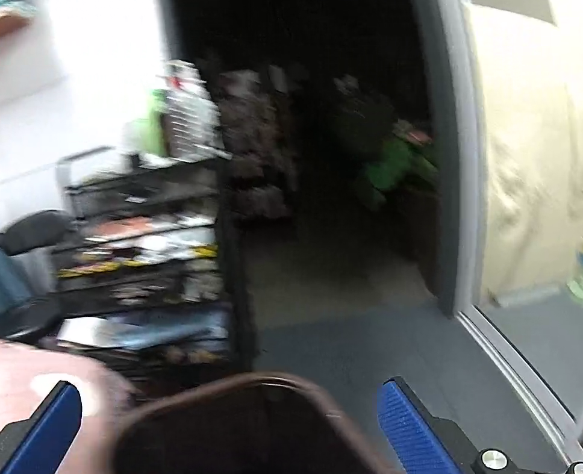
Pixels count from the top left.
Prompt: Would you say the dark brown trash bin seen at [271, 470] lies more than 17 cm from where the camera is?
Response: yes

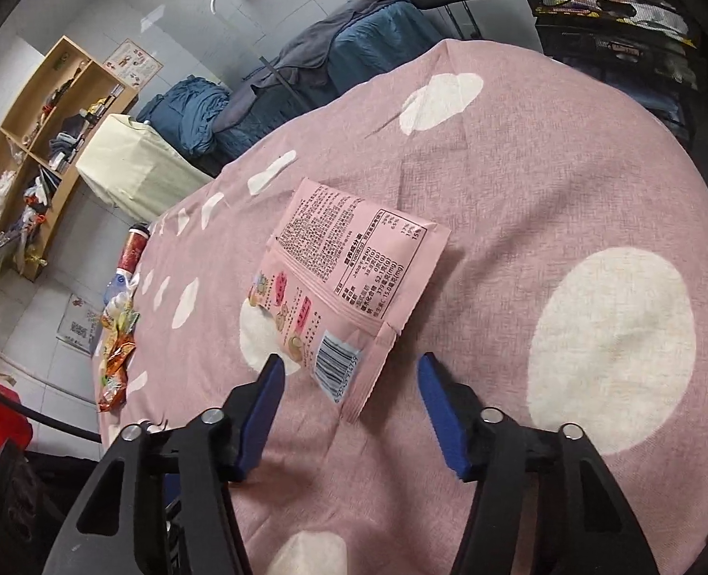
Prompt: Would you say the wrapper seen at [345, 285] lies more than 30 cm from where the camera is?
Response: no

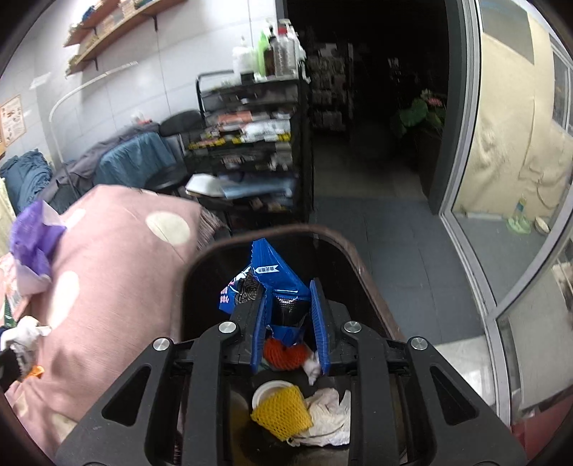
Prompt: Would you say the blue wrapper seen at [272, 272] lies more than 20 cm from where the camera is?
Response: no

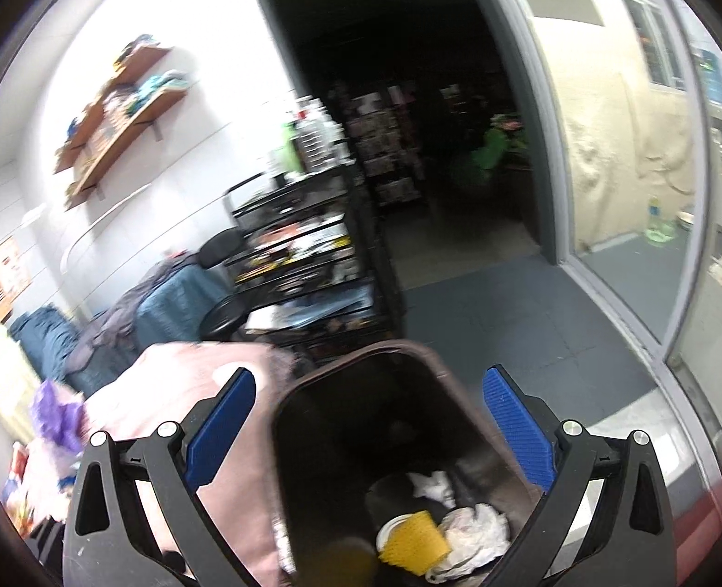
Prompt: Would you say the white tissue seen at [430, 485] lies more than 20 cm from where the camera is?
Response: yes

